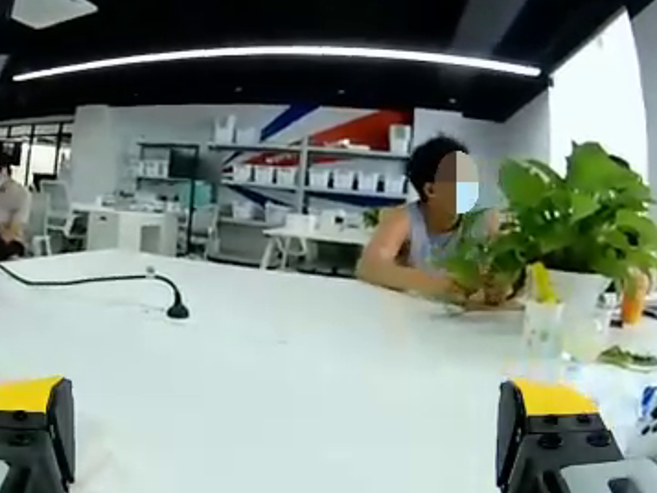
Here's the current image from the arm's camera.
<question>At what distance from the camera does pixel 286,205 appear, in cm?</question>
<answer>522.8 cm</answer>
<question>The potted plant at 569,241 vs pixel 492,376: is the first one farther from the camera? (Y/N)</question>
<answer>Y</answer>
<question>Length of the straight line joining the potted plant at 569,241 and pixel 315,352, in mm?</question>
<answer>458 mm</answer>
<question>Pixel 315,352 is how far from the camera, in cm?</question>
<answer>52.4 cm</answer>
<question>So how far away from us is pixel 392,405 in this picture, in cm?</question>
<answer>38.3 cm</answer>
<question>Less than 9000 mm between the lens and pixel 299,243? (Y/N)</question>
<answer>Y</answer>
